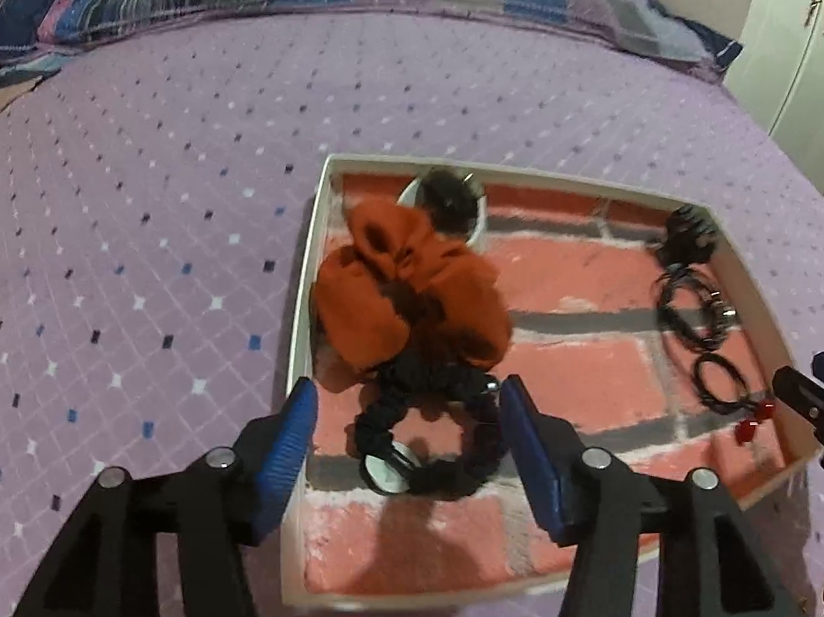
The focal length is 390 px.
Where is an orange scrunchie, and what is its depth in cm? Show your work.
Position in the image: (396, 270)
Endpoints: (314, 285), (494, 283)
Size in the image = √((494 - 314)² + (285 - 283)²) = 180 px
Physical size ≈ 7.7 cm
Depth = focal length × physical size / size in the image = 390 × 7.7 / 180 = 16.7 cm
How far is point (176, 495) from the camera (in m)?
0.063
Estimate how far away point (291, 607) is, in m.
0.092
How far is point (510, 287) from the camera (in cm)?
22.9
